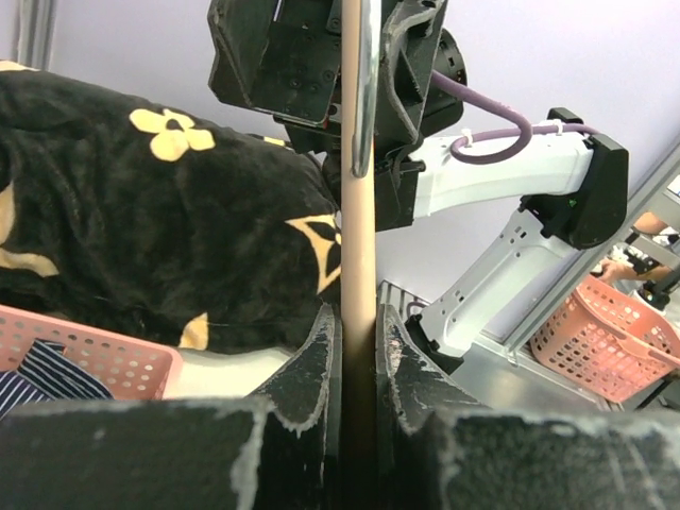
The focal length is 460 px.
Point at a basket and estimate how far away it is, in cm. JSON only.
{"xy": [607, 342], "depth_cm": 89.2}
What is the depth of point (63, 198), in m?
0.44
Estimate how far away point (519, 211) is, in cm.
52.7
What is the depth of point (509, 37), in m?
0.70
